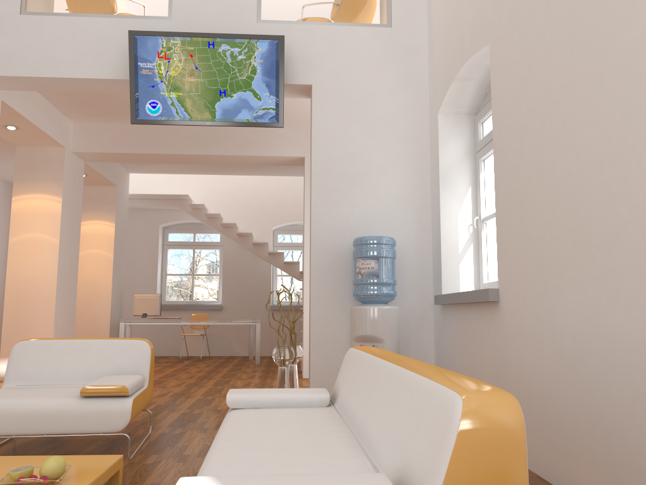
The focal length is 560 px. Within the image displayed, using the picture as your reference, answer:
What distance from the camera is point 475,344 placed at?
155 inches

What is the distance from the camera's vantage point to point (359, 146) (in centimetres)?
526

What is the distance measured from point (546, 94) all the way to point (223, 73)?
122 inches

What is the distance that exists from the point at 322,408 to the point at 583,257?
56.6 inches

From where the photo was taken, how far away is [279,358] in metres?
4.94

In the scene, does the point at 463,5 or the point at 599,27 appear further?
the point at 463,5

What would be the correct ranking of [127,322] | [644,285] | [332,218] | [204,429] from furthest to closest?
1. [127,322]
2. [332,218]
3. [204,429]
4. [644,285]

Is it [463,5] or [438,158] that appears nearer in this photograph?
[463,5]

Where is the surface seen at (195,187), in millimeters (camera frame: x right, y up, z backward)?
(-2642, 1129, -11571)

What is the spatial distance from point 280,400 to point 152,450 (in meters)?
1.11

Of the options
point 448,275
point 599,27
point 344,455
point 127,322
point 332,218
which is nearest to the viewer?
point 344,455

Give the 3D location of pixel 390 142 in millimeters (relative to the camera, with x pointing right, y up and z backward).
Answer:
(634, 943, -5277)

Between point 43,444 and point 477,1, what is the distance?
13.7ft

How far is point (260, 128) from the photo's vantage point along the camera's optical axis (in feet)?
25.4

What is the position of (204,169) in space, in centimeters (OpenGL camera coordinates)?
(-211, 130, -1000)

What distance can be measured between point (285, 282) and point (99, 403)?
10.4 metres

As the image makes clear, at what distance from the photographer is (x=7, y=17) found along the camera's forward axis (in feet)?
17.1

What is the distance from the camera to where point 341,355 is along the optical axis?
16.4 feet

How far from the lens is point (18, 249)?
714 centimetres

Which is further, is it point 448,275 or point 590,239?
point 448,275

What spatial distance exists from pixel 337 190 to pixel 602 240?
10.0ft

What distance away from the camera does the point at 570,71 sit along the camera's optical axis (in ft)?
8.67

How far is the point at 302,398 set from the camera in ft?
9.38
